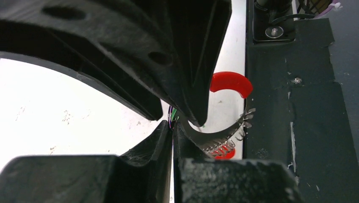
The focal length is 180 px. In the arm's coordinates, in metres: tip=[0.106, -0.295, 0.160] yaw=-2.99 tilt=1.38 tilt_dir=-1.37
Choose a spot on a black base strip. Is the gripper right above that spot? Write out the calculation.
Black base strip: at (296, 127)
Where the gripper would land: (199, 159)
Offset right in the image ≈ 0.144 m
Offset up in the image ≈ 0.040 m
Image right, in the arm's axes = (cos(yaw), sin(yaw)) = (cos(-2.99), sin(-2.99)) = (-0.989, -0.151)
Image up, in the arm's axes = (-sin(yaw), cos(yaw)) = (0.151, -0.989)
Move = offset right * image right + offset up * image up = 0.144 * (-0.989, -0.151) + 0.040 * (0.151, -0.989) = (-0.136, -0.061) m
Target = tip + move = (0.106, -0.295) + (-0.136, -0.061) = (-0.030, -0.356) m
Length of the move = sqrt((-0.136)^2 + (-0.061)^2) = 0.149 m
Lined up (within 0.02 m)? 0.149 >= 0.02, so no
